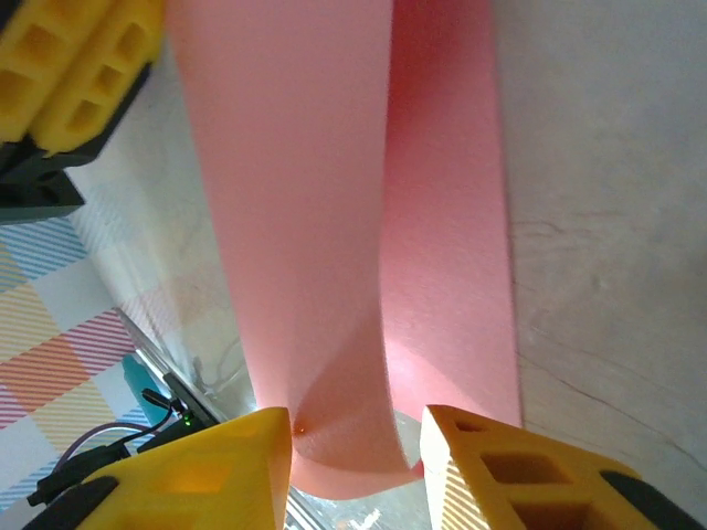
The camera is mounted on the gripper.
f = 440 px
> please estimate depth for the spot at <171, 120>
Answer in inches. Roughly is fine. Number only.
6
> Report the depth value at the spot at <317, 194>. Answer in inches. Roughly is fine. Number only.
4
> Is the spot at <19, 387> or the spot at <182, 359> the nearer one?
spot at <182, 359>
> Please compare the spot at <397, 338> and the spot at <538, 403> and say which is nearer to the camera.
spot at <538, 403>
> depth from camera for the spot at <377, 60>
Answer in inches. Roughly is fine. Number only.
3
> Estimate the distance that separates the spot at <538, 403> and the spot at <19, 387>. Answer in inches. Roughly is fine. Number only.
28
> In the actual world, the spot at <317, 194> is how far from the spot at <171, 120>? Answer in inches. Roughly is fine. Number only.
3
